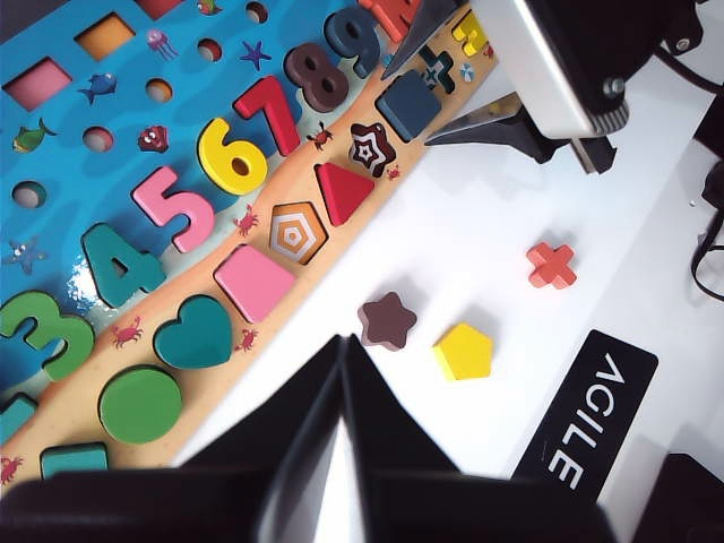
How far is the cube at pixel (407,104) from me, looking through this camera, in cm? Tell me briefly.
The depth of the cube at pixel (407,104) is 32.7 centimetres.
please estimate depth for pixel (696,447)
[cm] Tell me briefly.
The camera sees pixel (696,447) at a depth of 40.5 centimetres.
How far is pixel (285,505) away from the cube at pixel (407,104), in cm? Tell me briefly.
The segment joining pixel (285,505) and the cube at pixel (407,104) has a length of 28.3 centimetres.
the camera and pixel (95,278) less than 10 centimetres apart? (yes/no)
No.
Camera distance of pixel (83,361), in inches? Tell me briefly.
Measured from the camera, pixel (83,361) is 9.0 inches away.
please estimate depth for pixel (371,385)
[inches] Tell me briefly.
Pixel (371,385) has a depth from the camera of 4.2 inches.
